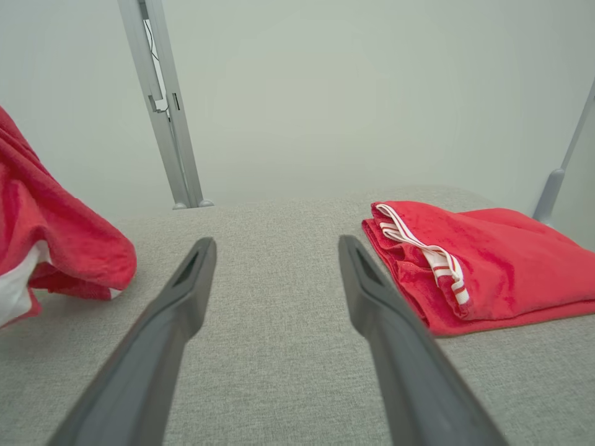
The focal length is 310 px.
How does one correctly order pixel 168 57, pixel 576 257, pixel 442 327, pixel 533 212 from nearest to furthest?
pixel 442 327, pixel 576 257, pixel 168 57, pixel 533 212

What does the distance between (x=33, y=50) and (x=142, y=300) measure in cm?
63.7

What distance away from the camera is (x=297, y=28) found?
0.609m

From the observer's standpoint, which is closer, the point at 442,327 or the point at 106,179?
the point at 442,327

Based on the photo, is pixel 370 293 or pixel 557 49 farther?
pixel 557 49

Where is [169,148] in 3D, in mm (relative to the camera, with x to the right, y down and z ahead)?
(-301, -175, 695)

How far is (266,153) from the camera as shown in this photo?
2.395 ft

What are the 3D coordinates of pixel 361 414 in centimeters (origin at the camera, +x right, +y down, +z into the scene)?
(4.2, 12.7, 20.6)

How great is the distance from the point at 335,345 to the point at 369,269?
0.173m

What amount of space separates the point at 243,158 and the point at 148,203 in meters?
0.274

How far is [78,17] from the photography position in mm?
539

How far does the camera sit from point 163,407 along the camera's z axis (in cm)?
6.2

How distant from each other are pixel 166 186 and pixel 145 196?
0.209 ft

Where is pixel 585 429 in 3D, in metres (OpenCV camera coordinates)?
(0.184, 0.132, 0.201)

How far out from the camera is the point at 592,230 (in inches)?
39.30

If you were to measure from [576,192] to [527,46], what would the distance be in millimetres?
487

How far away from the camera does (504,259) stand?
0.297 meters

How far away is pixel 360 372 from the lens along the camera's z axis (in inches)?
9.05

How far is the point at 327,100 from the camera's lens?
688 mm

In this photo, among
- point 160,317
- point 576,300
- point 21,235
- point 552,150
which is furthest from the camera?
point 552,150

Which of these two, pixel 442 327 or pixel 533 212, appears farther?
pixel 533 212

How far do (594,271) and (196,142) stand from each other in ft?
2.245

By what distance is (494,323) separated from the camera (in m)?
0.262
